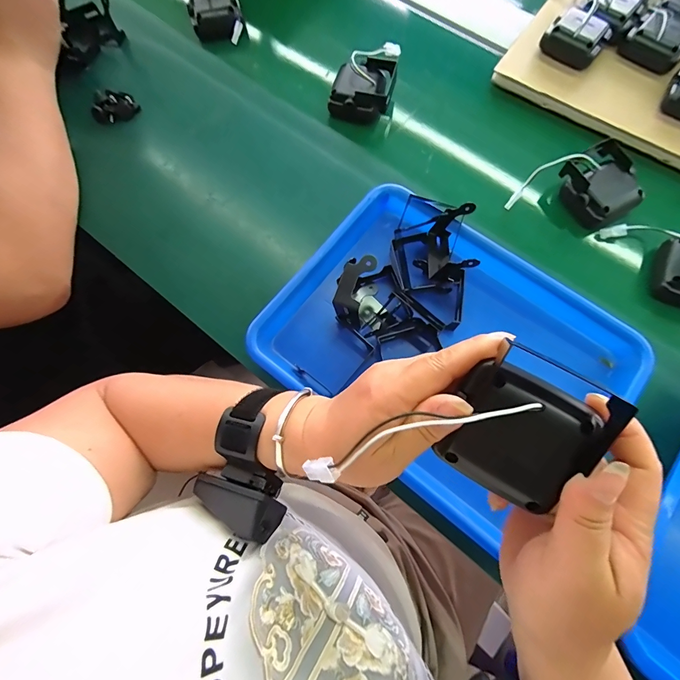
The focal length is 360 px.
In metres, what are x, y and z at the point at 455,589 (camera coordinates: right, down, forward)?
(0.152, 0.323, 0.468)

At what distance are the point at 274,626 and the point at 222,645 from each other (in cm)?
3.5

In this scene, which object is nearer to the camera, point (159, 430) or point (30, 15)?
point (159, 430)

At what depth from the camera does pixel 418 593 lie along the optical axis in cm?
43.0

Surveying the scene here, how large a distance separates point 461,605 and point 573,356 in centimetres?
34.5

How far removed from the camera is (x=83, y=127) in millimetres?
456

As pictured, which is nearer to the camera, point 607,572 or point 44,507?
point 607,572

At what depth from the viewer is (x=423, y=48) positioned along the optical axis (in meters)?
0.474

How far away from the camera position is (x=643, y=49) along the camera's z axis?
0.421 meters

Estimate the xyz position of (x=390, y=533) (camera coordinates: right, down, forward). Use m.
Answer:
(0.068, 0.248, 0.465)

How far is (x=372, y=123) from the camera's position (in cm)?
46.4

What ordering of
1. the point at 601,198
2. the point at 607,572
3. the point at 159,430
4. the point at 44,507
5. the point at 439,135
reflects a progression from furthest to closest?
the point at 439,135
the point at 601,198
the point at 159,430
the point at 44,507
the point at 607,572

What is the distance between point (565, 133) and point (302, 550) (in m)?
0.551

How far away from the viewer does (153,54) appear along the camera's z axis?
1.657ft

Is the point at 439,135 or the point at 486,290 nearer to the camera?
the point at 486,290

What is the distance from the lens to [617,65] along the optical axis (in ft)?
1.432

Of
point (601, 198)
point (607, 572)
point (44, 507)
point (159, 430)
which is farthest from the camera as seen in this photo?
point (601, 198)

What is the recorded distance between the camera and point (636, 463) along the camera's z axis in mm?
169

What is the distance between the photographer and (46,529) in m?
0.194

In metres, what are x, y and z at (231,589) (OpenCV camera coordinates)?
(-0.061, 0.142, 0.212)

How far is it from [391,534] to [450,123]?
54.3 cm

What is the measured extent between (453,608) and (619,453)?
1.307 feet

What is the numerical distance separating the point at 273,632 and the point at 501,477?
161mm
